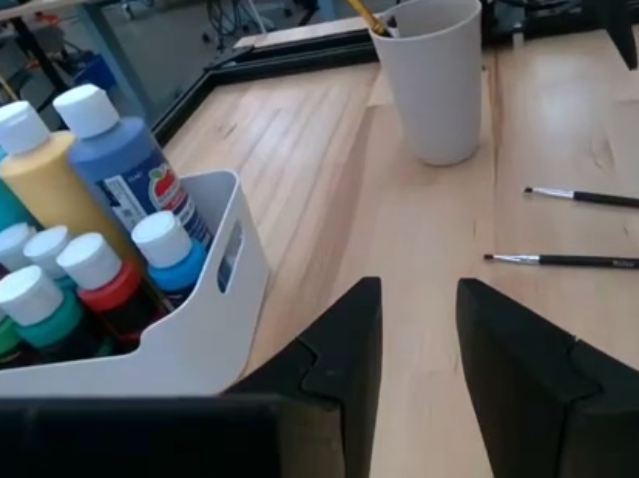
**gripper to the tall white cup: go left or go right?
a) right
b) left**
a) right

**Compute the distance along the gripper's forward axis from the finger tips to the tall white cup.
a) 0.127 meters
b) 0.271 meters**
b) 0.271 meters

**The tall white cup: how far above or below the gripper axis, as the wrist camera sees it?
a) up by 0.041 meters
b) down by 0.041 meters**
a) up by 0.041 meters

